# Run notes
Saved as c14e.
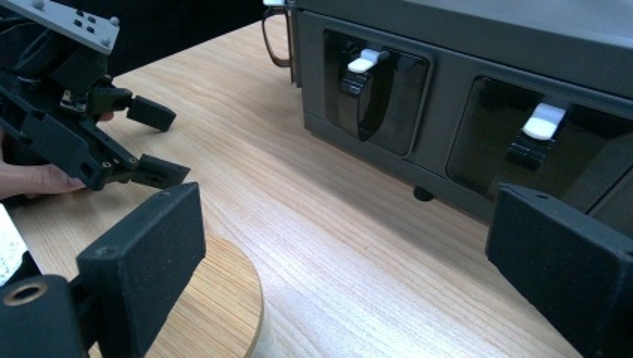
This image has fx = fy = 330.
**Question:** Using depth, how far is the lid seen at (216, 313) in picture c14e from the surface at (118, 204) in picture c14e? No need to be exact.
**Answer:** About 17 centimeters.

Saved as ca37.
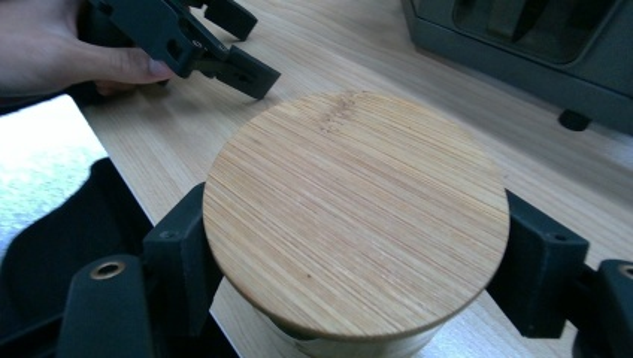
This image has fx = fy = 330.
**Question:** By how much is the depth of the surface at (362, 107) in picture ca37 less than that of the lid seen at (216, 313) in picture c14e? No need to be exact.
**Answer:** 2 centimeters.

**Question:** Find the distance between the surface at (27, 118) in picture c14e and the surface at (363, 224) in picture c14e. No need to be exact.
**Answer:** About 19 centimeters.

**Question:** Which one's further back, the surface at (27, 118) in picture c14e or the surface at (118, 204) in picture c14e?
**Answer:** The surface at (118, 204) in picture c14e.

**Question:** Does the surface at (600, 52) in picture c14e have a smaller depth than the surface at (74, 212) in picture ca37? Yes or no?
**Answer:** Yes.

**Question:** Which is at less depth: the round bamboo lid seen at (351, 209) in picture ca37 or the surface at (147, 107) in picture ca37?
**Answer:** The round bamboo lid seen at (351, 209) in picture ca37.

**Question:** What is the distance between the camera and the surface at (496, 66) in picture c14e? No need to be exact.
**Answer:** About 13 centimeters.

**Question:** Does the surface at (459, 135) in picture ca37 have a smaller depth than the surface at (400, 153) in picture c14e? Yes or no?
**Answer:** Yes.

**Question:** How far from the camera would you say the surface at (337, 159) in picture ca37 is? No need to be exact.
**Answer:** About 6 centimeters.

